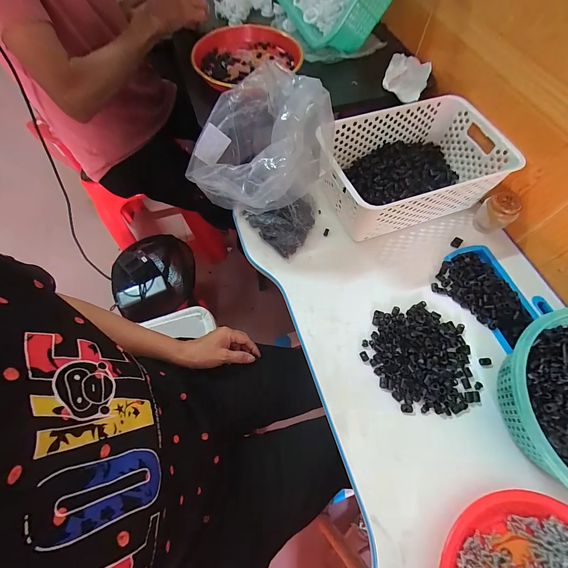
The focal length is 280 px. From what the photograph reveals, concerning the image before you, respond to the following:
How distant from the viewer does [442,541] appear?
334 mm

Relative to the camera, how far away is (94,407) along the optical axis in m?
0.24

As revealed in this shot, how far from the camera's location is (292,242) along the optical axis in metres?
0.52

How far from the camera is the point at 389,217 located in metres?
0.47

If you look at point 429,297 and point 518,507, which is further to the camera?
point 429,297

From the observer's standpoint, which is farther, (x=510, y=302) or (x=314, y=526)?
(x=314, y=526)

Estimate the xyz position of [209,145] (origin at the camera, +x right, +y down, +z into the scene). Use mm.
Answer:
(-135, -253, 517)

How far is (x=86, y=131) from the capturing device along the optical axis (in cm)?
70.9

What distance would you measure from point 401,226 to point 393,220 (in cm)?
5.0

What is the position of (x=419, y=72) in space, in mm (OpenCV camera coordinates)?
(317, -493, 662)

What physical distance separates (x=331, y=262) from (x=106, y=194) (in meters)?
0.77

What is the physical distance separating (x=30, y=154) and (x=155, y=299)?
4.057 ft

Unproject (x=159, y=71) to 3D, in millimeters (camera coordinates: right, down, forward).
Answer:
(-391, -666, 889)

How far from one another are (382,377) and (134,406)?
1.070 feet

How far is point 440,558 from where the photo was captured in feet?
1.07

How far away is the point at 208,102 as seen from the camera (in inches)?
25.94

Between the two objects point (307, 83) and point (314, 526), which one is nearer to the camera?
point (307, 83)

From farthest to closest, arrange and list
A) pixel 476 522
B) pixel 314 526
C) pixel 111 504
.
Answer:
pixel 314 526 > pixel 476 522 > pixel 111 504

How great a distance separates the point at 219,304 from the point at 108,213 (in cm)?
52.8

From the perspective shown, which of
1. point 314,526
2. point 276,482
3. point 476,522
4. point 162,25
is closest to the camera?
point 476,522

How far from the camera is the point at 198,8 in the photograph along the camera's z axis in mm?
660

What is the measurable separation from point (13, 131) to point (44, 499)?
1.87 m

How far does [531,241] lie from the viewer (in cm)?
52.2
